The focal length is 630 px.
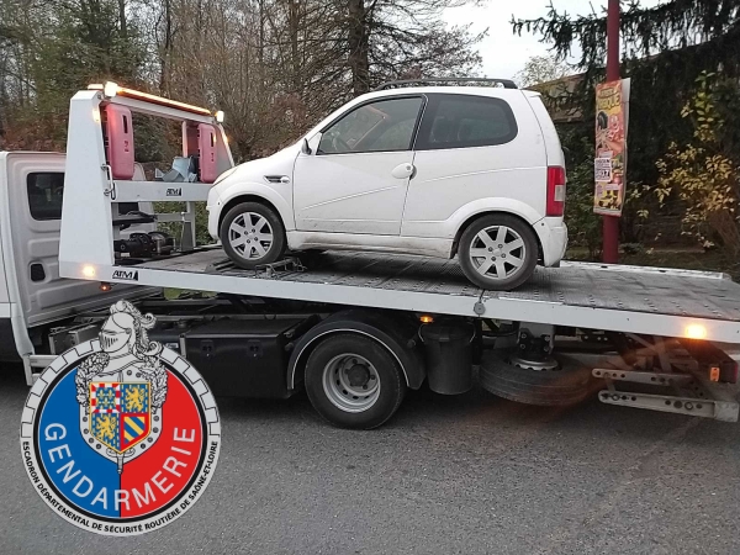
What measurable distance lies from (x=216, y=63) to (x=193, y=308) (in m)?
8.89

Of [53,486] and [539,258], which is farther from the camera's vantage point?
[539,258]

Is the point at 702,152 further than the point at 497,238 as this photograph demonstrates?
Yes

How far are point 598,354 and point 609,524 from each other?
1.64 meters

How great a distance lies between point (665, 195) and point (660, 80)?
173 centimetres

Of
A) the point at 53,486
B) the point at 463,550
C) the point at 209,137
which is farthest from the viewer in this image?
the point at 209,137

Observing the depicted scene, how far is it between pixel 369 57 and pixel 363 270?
913 cm

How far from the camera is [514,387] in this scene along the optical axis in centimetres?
466

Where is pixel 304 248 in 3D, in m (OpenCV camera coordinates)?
(-0.56, -0.25, 5.32)

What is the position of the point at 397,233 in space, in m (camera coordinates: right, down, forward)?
(0.22, -0.35, 4.98)

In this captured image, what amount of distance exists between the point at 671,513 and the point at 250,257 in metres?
3.62

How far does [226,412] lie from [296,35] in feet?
34.1

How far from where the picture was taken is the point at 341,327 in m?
4.82

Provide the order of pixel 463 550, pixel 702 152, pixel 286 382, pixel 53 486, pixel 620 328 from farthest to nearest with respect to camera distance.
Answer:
1. pixel 702 152
2. pixel 286 382
3. pixel 620 328
4. pixel 463 550
5. pixel 53 486

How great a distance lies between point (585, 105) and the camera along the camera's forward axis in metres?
10.2

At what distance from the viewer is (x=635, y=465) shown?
4.28m

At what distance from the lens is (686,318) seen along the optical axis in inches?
159

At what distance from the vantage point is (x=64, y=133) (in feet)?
55.3

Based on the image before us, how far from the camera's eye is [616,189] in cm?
748

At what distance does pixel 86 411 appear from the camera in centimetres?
276

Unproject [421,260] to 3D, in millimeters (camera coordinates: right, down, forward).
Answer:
(491, -160, 6039)

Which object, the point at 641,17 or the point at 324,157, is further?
the point at 641,17

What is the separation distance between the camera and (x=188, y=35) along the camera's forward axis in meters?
15.2
